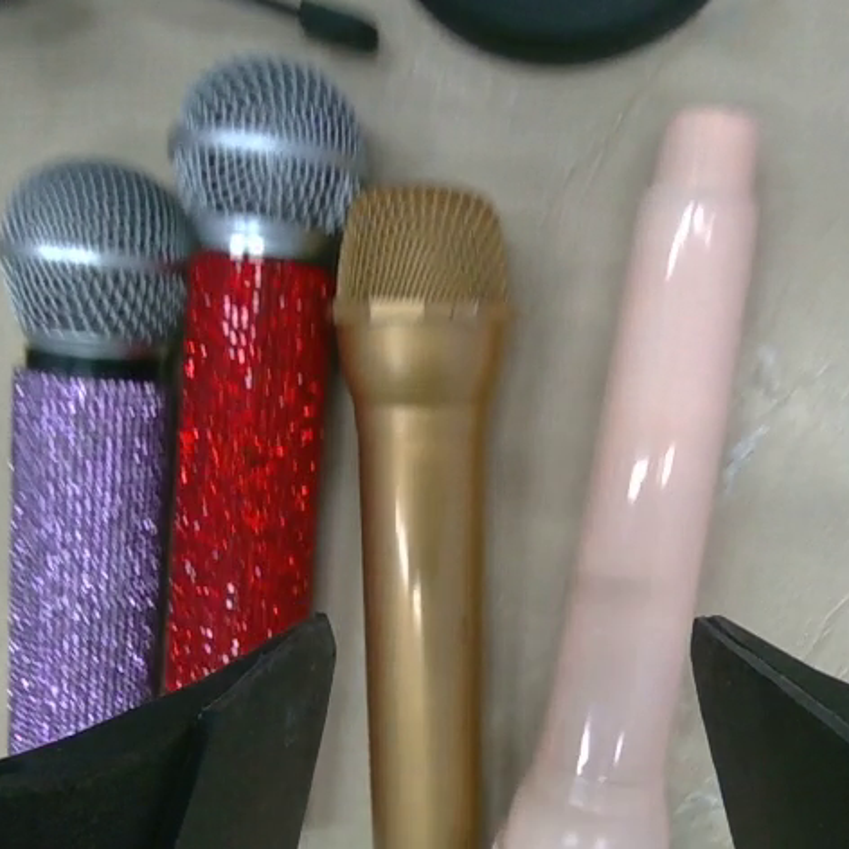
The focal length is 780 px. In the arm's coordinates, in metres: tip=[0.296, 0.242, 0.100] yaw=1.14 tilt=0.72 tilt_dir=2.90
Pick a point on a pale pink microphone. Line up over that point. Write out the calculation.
Pale pink microphone: pixel (587, 808)
Where the gripper would land: (561, 553)
Gap right in the picture ≈ 0.011 m
Gap up in the picture ≈ -0.059 m
Picture right, in the arm's axes = (cos(yaw), sin(yaw)) = (cos(1.14), sin(1.14)) = (0.418, 0.909)
Picture up, in the arm's axes = (-sin(yaw), cos(yaw)) = (-0.909, 0.418)
Move = gap right · picture right + gap up · picture up = 0.011 · (0.418, 0.909) + (-0.059) · (-0.909, 0.418) = (0.058, -0.015) m
Goal = tip + move = (0.296, 0.242) + (0.058, -0.015) = (0.354, 0.227) m
Distance to move = √(0.058² + (-0.015)²) = 0.060 m
Lined up to begin with (within 0.02 m)? 0.060 ≥ 0.02, so no
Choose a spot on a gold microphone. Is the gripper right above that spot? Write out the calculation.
Gold microphone: pixel (423, 310)
Where the gripper would land: (561, 553)
Gap right in the picture ≈ -0.027 m
Gap up in the picture ≈ 0.067 m
Picture right, in the arm's axes = (cos(yaw), sin(yaw)) = (cos(1.14), sin(1.14)) = (0.418, 0.909)
Picture up, in the arm's axes = (-sin(yaw), cos(yaw)) = (-0.909, 0.418)
Move = gap right · picture right + gap up · picture up = -0.027 · (0.418, 0.909) + 0.067 · (-0.909, 0.418) = (-0.072, 0.003) m
Goal = tip + move = (0.296, 0.242) + (-0.072, 0.003) = (0.224, 0.245) m
Distance to move = √((-0.072)² + 0.003²) = 0.072 m
Lined up (within 0.02 m)? 0.072 ≥ 0.02, so no
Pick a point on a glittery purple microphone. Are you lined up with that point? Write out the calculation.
Glittery purple microphone: pixel (94, 241)
Where the gripper would land: (561, 553)
Gap right in the picture ≈ -0.113 m
Gap up in the picture ≈ 0.087 m
Picture right, in the arm's axes = (cos(yaw), sin(yaw)) = (cos(1.14), sin(1.14)) = (0.418, 0.909)
Picture up, in the arm's axes = (-sin(yaw), cos(yaw)) = (-0.909, 0.418)
Move = gap right · picture right + gap up · picture up = -0.113 · (0.418, 0.909) + 0.087 · (-0.909, 0.418) = (-0.126, -0.066) m
Goal = tip + move = (0.296, 0.242) + (-0.126, -0.066) = (0.170, 0.176) m
Distance to move = √((-0.126)² + (-0.066)²) = 0.142 m
Lined up (within 0.02 m)? 0.142 ≥ 0.02, so no
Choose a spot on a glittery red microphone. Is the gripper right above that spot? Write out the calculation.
Glittery red microphone: pixel (270, 130)
Where the gripper would land: (561, 553)
Gap right in the picture ≈ -0.064 m
Gap up in the picture ≈ 0.110 m
Picture right, in the arm's axes = (cos(yaw), sin(yaw)) = (cos(1.14), sin(1.14)) = (0.418, 0.909)
Picture up, in the arm's axes = (-sin(yaw), cos(yaw)) = (-0.909, 0.418)
Move = gap right · picture right + gap up · picture up = -0.064 · (0.418, 0.909) + 0.110 · (-0.909, 0.418) = (-0.127, -0.012) m
Goal = tip + move = (0.296, 0.242) + (-0.127, -0.012) = (0.169, 0.230) m
Distance to move = √((-0.127)² + (-0.012)²) = 0.128 m
Lined up (within 0.02 m)? 0.128 ≥ 0.02, so no
